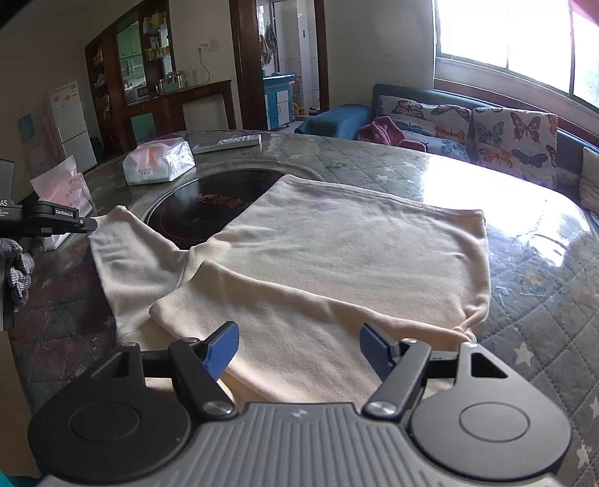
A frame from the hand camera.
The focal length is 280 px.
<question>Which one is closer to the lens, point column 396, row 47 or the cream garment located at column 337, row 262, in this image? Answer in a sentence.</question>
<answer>It looks like the cream garment located at column 337, row 262 is nearer.</answer>
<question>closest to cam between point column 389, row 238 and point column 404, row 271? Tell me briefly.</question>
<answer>Point column 404, row 271, I think.</answer>
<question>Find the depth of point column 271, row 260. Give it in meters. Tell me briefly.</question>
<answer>Estimated at 0.256 meters.</answer>
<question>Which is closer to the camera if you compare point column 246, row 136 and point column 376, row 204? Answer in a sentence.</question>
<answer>Pretty sure it's point column 376, row 204.</answer>
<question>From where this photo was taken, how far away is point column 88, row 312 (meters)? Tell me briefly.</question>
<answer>Somewhere near 0.217 meters.</answer>
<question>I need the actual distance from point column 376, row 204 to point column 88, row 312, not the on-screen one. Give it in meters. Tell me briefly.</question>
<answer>0.346 meters</answer>
